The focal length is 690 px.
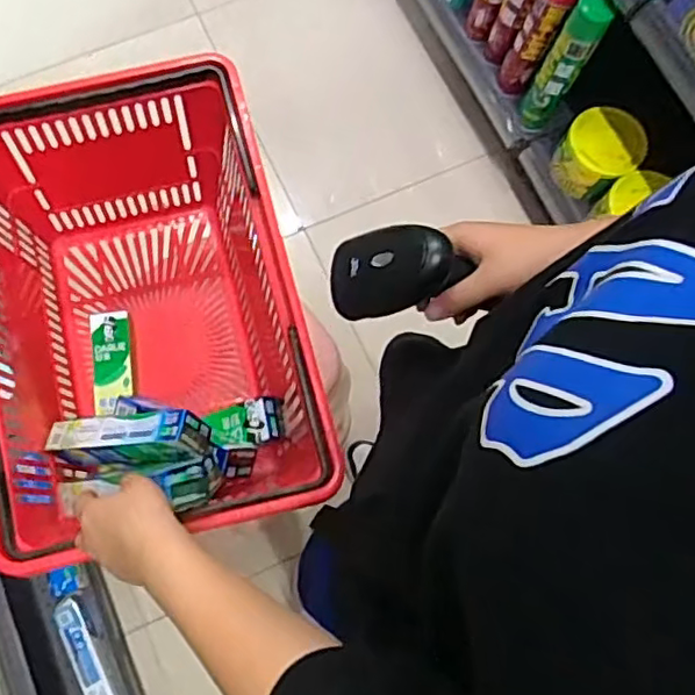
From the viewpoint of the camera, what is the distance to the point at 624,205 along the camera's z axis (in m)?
1.269

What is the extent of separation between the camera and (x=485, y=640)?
29.7 cm

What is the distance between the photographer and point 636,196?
1278mm

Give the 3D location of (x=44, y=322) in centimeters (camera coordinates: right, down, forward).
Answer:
(-37.6, -3.1, 81.6)

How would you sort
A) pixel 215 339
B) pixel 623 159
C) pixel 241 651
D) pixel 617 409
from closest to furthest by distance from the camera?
pixel 617 409 < pixel 241 651 < pixel 215 339 < pixel 623 159

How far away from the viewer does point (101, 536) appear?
0.485m

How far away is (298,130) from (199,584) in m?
1.693

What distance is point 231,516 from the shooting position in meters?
0.602

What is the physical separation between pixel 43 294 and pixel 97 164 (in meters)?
0.176

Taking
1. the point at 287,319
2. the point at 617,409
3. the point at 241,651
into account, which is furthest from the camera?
the point at 287,319

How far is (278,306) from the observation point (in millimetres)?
671

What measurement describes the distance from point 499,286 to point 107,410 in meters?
0.517

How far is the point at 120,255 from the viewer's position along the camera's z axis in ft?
2.966

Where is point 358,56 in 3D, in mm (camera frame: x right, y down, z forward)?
(22, -765, 1822)

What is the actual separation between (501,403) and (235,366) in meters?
0.639

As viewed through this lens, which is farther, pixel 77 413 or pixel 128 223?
pixel 128 223

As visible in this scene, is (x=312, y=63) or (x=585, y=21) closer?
(x=585, y=21)

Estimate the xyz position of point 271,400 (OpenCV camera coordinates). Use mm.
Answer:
(-83, 55, 726)

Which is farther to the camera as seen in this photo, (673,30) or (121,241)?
(673,30)

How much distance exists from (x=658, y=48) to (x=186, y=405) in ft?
2.841

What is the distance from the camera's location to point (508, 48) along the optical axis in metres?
1.362

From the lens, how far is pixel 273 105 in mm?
1858

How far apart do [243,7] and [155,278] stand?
0.995 meters
